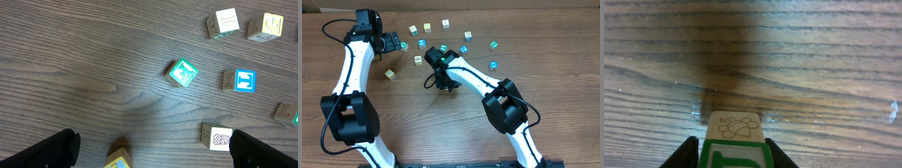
**From fingertips to the green-framed cube @ (734, 165), what's the distance?**
0.029 meters

**What's the spacing between the jaw tips and the tower @ (736, 125)?**
0.013 meters

